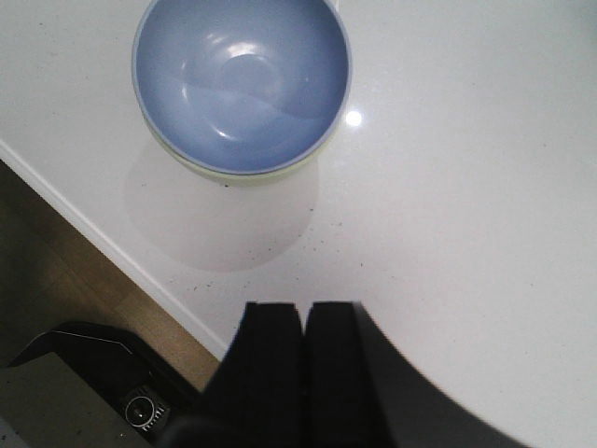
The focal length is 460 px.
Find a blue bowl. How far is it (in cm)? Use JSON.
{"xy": [241, 81], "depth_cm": 34.0}
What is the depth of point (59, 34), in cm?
37.2
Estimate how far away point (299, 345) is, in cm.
9.6
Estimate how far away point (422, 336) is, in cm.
31.0
